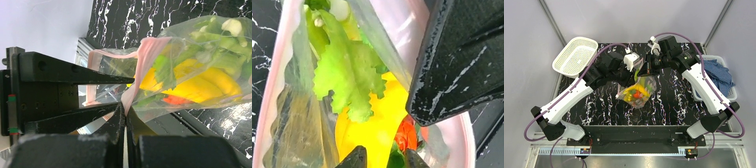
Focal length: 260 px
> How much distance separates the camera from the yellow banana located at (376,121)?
17.6cm.
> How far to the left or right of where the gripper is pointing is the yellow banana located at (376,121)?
It's 0.8cm to the left.
